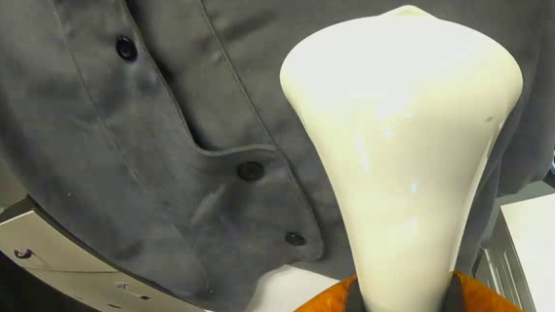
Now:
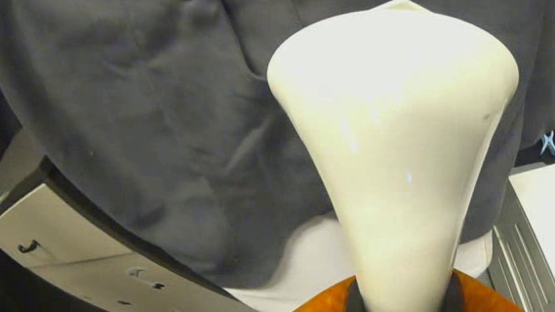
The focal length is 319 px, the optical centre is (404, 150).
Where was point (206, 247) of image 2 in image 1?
[182, 278]
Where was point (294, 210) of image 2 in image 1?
[260, 257]
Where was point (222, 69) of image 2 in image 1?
[173, 135]
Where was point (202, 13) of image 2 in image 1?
[145, 78]
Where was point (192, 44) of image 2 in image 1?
[141, 107]
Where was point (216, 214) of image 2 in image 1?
[188, 253]
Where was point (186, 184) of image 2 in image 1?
[158, 228]
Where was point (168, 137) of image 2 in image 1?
[135, 189]
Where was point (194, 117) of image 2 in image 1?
[155, 174]
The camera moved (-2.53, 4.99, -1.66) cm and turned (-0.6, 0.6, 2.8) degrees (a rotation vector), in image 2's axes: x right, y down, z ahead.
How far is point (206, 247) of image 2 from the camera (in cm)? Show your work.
Same point in image 1: (182, 278)
Lens distortion: too large to triangulate
Depth ≈ 25.6 cm
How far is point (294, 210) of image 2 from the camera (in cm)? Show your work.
Same point in image 1: (260, 257)
Lens distortion: too large to triangulate
Depth ≈ 25.5 cm
